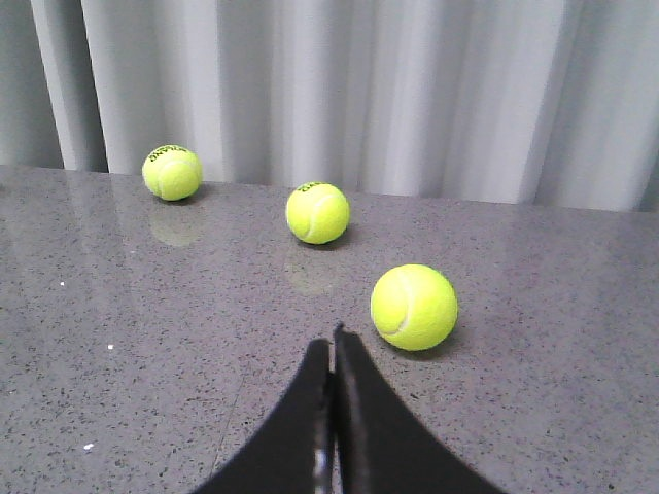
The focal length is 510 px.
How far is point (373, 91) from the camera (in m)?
0.645
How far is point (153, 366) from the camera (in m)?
0.371
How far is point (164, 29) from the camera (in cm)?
63.6
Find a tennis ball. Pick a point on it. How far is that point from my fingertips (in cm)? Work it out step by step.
Where the fingertips would meet: at (339, 374), depth ≈ 11.7 cm
Tennis ball: at (413, 298), depth ≈ 36.9 cm
Ahead = object depth − fingertip depth = 36.9 − 11.7 = 25.2 cm
Right of the fingertips ≈ 6.0 cm
Down from the fingertips ≈ 1.5 cm
Straight-line distance = √(ahead² + right² + down²) = √(25.2² + 6.0² + 1.5²) = 25.9 cm
